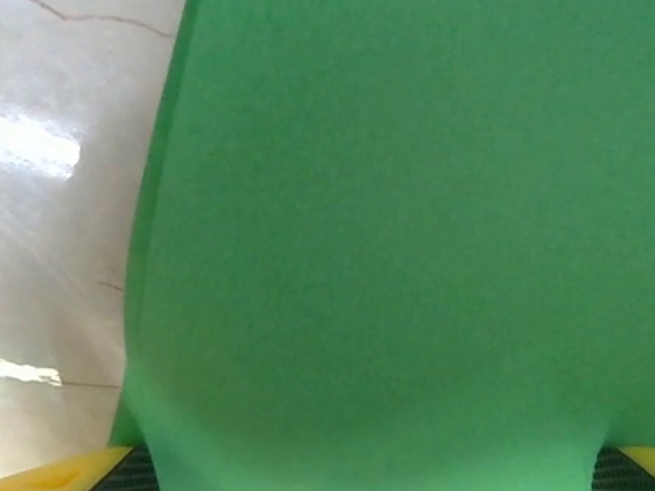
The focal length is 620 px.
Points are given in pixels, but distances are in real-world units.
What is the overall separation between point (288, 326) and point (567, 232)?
37 millimetres

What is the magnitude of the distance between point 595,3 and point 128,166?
0.054m

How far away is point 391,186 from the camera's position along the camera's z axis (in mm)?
72

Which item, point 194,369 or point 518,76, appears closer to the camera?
point 518,76

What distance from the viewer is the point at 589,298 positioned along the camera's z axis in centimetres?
7.7

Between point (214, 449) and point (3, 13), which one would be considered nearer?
point (3, 13)

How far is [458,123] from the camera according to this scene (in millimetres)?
68

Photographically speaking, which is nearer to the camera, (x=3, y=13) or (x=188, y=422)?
(x=3, y=13)

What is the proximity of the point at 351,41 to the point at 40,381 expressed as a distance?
64 mm

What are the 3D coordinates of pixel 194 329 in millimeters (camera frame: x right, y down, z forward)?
(-17, 11, 83)

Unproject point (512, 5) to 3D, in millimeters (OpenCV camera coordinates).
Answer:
(19, -25, 62)

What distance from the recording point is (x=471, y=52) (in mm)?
64

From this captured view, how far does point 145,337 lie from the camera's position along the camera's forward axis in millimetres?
84

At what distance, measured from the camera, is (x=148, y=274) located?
0.260 ft

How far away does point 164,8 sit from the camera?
0.208ft

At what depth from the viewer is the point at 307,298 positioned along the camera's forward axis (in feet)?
0.261

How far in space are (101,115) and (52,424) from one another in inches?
1.94

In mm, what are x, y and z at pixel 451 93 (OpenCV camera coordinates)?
(13, -17, 66)

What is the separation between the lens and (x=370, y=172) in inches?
2.80

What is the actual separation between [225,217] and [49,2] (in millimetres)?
29
